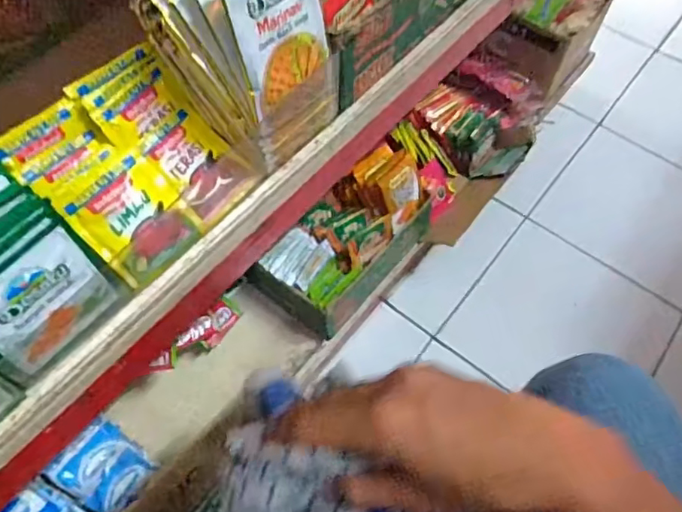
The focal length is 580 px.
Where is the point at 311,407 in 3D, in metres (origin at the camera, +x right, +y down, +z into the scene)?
(-0.016, 0.081, 0.309)

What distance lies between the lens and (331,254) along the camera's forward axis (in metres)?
0.804

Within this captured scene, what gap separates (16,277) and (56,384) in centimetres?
8.7

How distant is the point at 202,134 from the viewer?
43.9 centimetres

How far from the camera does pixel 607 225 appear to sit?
1.129 meters

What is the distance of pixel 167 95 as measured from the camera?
428mm

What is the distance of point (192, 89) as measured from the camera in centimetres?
41.2

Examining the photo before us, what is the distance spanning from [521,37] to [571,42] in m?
0.084

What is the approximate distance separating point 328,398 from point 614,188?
0.995m

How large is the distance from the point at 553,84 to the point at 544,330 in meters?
0.455

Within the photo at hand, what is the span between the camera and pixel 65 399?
0.372 meters

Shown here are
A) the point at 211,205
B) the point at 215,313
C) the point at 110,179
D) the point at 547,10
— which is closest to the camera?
the point at 110,179

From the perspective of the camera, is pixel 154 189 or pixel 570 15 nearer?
pixel 154 189

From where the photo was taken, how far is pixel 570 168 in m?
1.186

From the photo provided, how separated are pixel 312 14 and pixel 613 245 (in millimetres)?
929

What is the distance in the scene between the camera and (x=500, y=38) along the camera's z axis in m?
1.008

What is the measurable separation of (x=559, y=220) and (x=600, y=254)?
0.340 feet

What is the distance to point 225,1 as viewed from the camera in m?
0.339

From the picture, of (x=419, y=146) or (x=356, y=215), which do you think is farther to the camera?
(x=419, y=146)

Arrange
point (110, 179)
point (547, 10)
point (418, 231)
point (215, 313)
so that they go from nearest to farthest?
point (110, 179)
point (215, 313)
point (418, 231)
point (547, 10)

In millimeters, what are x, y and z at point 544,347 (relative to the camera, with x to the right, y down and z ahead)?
(392, 175, 1107)

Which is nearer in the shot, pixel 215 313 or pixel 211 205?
pixel 211 205

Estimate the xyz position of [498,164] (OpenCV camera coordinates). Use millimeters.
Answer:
(257, -151, 934)
